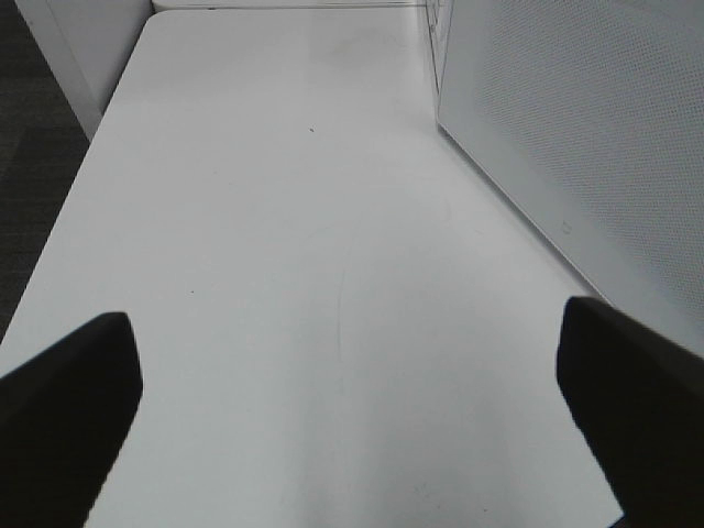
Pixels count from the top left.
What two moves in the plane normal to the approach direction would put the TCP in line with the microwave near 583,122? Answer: Right 157 mm, up 17 mm
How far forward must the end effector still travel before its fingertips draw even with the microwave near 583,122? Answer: About 258 mm
